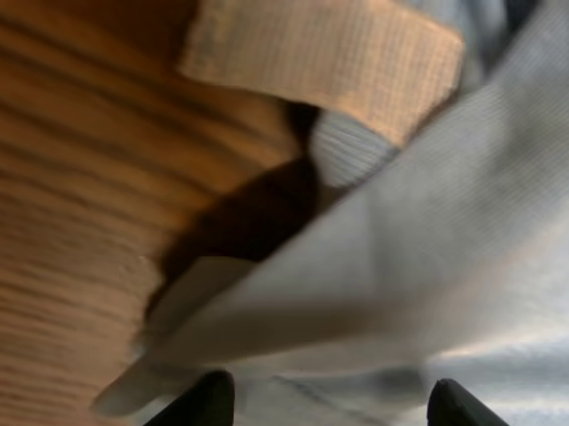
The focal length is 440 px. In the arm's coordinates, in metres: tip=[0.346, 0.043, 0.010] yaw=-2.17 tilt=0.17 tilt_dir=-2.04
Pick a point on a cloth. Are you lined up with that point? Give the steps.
Cloth: at (533, 266)
Going straight down, the gripper lands at: (317, 339)
Gap right in the picture: about 0.059 m
Gap up in the picture: about 0.017 m
Picture right, in the arm's axes = (cos(yaw), sin(yaw)) = (cos(-2.17), sin(-2.17)) = (-0.564, -0.826)
Picture up, in the arm's axes = (-sin(yaw), cos(yaw)) = (0.826, -0.564)
Move = gap right * picture right + gap up * picture up = 0.059 * (-0.564, -0.826) + 0.017 * (0.826, -0.564) = (-0.019, -0.058) m
Target = tip + move = (0.346, 0.043) + (-0.019, -0.058) = (0.327, -0.015) m
Distance to move = sqrt((-0.019)^2 + (-0.058)^2) = 0.061 m
Lined up (within 0.02 m)? 0.061 >= 0.02, so no
